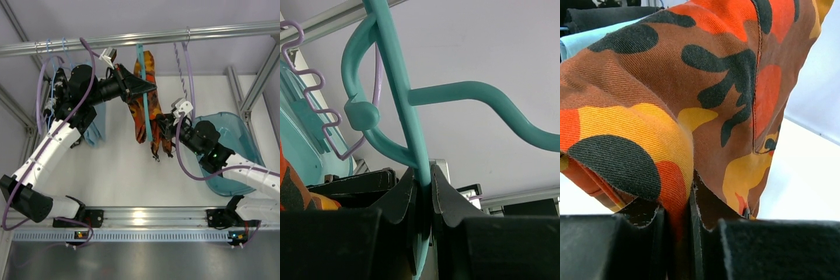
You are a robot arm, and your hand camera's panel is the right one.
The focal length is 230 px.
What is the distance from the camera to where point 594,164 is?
3.26 inches

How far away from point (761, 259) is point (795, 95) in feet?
2.06

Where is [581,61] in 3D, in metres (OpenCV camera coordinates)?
(-0.052, -0.034, 0.097)

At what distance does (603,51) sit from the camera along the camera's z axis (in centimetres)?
9.9

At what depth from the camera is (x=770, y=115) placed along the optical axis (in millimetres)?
217

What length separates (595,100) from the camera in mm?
90

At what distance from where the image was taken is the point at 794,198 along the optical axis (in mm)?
457

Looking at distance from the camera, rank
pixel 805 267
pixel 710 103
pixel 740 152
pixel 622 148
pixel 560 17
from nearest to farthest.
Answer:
pixel 805 267
pixel 622 148
pixel 710 103
pixel 740 152
pixel 560 17

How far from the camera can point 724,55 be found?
5.39 inches

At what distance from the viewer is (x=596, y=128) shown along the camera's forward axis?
0.09m

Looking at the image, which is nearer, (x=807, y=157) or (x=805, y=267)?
(x=805, y=267)

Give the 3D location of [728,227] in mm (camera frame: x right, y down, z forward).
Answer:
(4, 13, 34)

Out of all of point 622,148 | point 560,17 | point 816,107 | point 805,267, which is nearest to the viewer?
point 805,267

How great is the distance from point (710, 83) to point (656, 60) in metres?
0.04

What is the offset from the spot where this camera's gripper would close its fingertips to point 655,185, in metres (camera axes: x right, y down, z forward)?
(-0.004, -0.004, -0.060)

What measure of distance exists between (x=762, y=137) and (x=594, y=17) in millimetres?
323

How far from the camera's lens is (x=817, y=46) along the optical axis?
506mm

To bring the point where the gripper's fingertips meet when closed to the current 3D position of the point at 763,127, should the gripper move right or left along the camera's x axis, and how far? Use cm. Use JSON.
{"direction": "right", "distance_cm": 7.2}

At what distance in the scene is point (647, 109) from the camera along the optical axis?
0.10m

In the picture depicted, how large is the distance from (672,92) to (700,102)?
2.3 centimetres

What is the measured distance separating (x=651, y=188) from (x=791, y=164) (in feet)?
1.59

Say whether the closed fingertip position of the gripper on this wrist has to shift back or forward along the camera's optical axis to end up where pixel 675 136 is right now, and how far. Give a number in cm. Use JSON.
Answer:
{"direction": "back", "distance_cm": 4.8}

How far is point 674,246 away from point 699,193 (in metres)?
0.02

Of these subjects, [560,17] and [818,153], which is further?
[818,153]

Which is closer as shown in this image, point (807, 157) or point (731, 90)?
point (731, 90)

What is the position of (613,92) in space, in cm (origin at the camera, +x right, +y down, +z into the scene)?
(-3.7, -2.0, 9.5)

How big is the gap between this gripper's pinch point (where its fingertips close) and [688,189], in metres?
0.05
